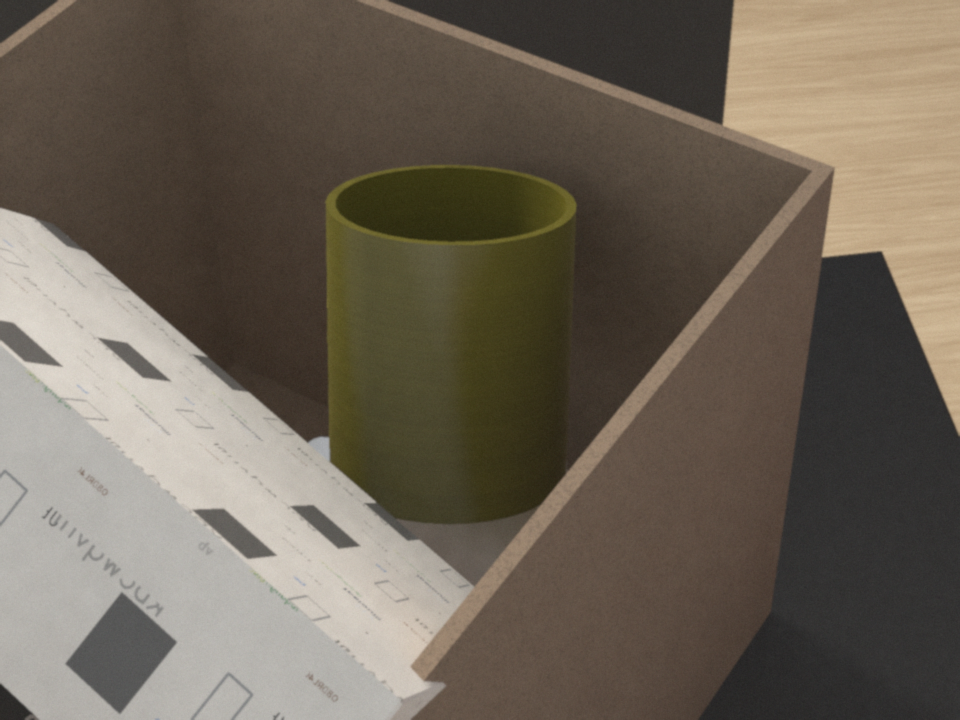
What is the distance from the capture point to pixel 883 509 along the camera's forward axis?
0.786m

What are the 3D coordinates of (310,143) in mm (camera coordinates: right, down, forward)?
(-62, -80, 722)

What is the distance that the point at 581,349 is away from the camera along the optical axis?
709 millimetres

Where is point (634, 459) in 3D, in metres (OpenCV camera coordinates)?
(0.042, 0.027, 0.537)

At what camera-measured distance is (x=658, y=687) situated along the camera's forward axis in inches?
25.68

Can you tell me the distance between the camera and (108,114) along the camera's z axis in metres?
0.702

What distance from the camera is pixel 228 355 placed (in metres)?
0.839

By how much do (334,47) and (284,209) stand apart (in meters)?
0.094

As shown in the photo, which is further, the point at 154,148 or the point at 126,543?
the point at 154,148

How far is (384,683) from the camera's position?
0.440 meters

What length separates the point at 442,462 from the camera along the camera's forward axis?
60.7 centimetres

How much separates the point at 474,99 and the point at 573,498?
0.646ft

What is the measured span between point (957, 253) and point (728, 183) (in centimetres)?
166.3

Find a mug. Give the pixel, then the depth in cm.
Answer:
[450, 339], 59.1 cm

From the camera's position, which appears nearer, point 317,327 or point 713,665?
point 713,665

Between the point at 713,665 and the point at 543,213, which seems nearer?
the point at 543,213

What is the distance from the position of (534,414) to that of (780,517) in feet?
0.449

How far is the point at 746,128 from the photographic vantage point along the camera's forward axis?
2.376 meters
